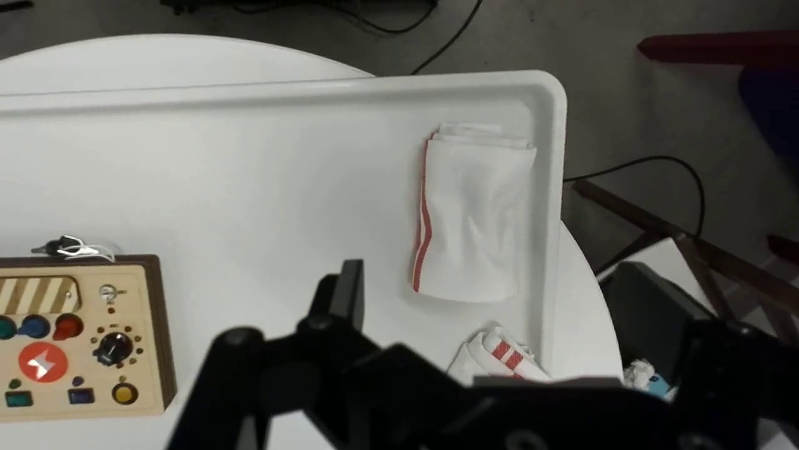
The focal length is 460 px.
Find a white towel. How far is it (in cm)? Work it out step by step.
Pixel: (478, 160)
Edge pixels: (460, 301), (483, 125)
Size in pixels = sqrt((483 - 460)^2 + (301 - 125)^2) = 177 px
Actual size: about 16.6 cm
Distance = focal length * actual size / size in pixels = 460 * 16.6 / 177 = 43.1 cm
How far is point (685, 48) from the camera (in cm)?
111.6
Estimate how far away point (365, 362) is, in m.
0.093
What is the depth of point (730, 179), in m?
1.419
